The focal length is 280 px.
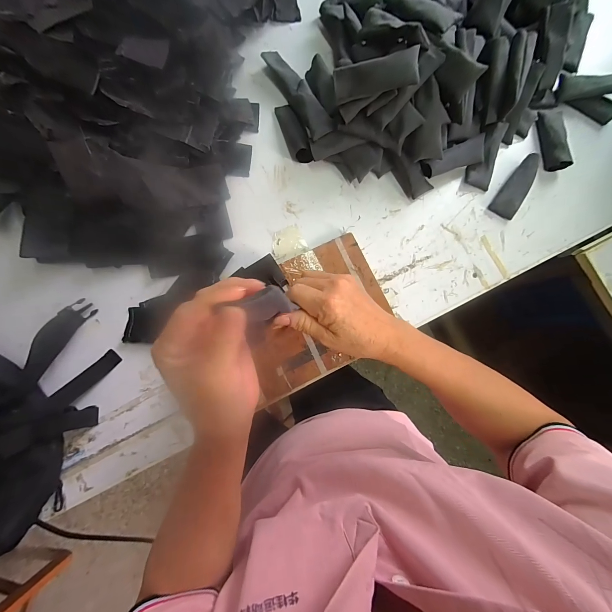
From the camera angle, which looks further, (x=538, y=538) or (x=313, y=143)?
(x=313, y=143)

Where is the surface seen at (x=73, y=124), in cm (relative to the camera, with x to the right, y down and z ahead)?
(-29.6, -23.1, 35.2)

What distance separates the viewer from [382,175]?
0.462m

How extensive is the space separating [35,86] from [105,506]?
4.597 feet

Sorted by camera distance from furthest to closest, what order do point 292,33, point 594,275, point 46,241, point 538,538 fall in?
point 292,33
point 594,275
point 46,241
point 538,538

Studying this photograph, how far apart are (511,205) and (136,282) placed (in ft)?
1.991

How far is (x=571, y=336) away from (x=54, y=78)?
1037 mm

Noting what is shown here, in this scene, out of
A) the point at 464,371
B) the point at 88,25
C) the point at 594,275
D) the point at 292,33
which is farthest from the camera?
the point at 292,33

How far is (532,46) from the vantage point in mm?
405

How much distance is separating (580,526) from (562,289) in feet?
2.121

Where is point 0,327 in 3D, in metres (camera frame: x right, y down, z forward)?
(-0.465, 0.032, 0.422)

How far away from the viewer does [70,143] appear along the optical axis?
0.335 metres

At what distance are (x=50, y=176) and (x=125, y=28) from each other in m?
0.206

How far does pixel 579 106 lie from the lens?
483 millimetres

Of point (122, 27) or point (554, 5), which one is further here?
point (554, 5)

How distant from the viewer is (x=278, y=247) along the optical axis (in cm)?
44.5

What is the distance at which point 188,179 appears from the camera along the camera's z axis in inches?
16.34

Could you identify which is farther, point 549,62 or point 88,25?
point 549,62

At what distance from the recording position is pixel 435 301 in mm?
440

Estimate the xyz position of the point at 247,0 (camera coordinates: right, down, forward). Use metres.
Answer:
(-0.096, -0.496, 0.450)

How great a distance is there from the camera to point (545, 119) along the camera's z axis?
47.0cm

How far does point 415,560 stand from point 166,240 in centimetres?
46.4

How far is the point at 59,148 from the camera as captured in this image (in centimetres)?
33.2
